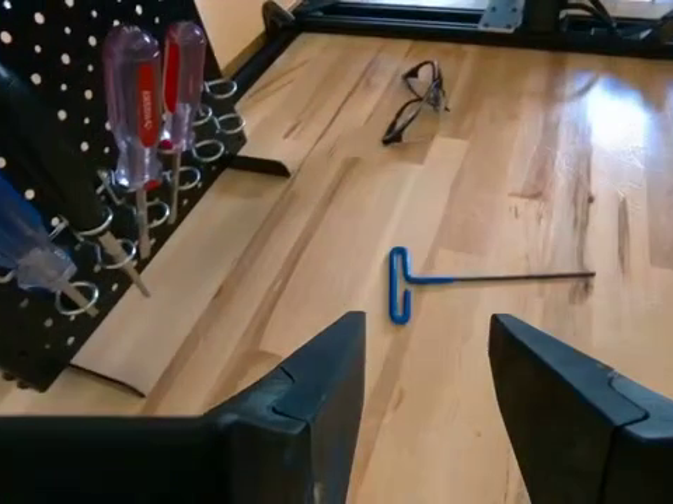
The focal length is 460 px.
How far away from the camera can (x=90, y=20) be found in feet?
1.055

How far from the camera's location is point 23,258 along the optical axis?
238 mm

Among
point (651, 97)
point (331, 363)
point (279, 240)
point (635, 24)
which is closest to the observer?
point (331, 363)

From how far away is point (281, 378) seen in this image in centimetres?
7.3

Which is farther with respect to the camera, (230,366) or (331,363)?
(230,366)

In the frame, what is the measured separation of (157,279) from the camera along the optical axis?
16.91 inches

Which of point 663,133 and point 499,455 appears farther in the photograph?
point 663,133

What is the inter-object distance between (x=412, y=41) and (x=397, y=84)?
122 mm

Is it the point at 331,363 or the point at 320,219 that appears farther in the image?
the point at 320,219

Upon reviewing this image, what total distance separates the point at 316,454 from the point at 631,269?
387 millimetres

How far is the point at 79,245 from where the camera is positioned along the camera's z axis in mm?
348

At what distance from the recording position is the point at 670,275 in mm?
349

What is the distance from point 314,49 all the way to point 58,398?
557 millimetres

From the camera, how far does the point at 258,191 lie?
49.1 cm

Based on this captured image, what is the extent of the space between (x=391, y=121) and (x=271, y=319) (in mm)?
291

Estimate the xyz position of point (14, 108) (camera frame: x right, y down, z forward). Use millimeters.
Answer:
(-155, -69, 232)

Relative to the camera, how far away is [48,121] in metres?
0.247

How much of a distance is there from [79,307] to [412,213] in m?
0.286

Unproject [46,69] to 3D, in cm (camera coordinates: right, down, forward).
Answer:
(-18.2, -11.6, 30.2)

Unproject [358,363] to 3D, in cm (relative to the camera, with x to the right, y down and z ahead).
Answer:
(0.5, 2.3, 9.2)

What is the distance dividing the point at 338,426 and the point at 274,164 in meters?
0.442

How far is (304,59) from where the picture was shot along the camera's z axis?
0.670 metres

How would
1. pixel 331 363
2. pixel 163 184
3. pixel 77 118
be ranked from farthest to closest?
pixel 163 184, pixel 77 118, pixel 331 363
